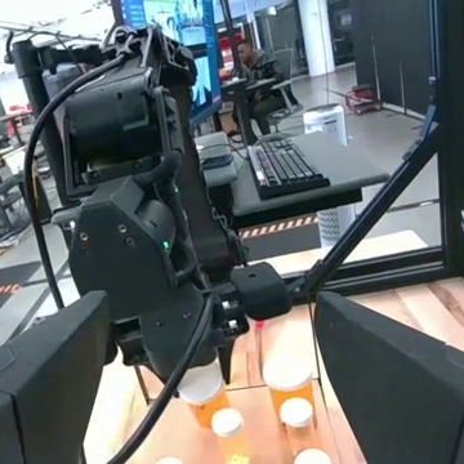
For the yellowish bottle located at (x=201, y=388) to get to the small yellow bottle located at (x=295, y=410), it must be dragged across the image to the right.
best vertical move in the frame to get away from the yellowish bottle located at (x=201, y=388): up
